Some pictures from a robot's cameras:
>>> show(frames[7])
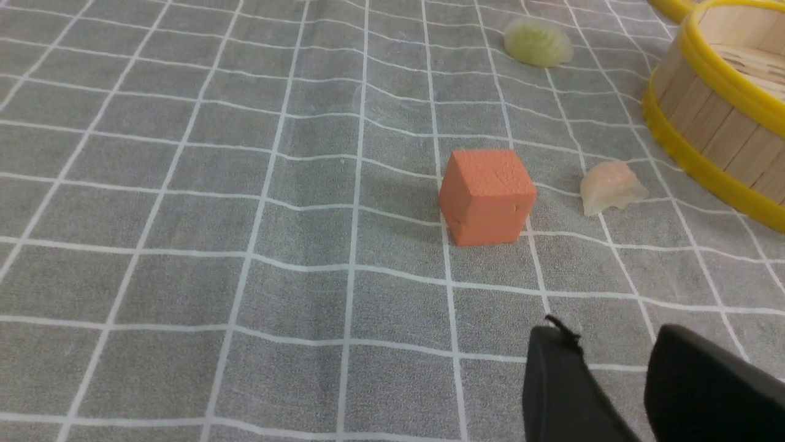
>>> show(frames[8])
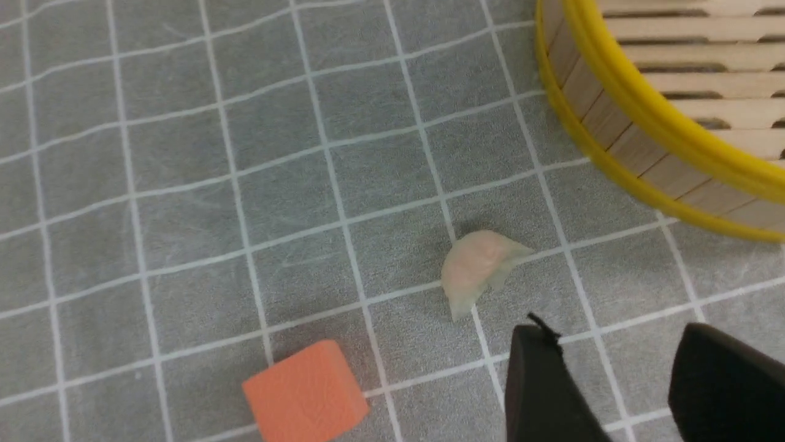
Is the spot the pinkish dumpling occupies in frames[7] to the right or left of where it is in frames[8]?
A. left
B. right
B
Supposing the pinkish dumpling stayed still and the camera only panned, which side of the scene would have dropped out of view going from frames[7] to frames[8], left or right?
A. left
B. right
A
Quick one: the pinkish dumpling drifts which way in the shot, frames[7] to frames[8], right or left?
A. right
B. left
B
